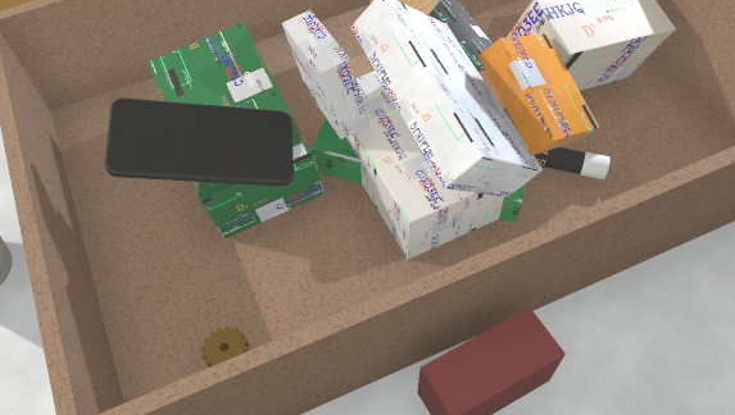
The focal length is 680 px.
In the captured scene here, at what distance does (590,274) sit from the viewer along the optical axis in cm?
53.7

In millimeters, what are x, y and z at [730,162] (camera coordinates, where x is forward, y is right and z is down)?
(476, 250, -31)

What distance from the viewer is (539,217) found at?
0.593m

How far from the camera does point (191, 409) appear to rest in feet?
1.353

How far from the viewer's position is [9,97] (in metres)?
0.529

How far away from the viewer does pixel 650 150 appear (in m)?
0.628

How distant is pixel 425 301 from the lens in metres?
0.436

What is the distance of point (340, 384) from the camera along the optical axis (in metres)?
0.492

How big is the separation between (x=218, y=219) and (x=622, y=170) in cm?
36.0

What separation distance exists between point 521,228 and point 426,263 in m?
0.089

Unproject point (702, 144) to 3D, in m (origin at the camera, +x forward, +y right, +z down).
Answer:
(0.631, 0.306, -0.058)

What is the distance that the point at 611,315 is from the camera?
1.785ft

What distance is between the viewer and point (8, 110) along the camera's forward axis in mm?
521

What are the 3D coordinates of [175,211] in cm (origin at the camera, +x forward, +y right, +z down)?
(60.6, -17.3, 0.4)
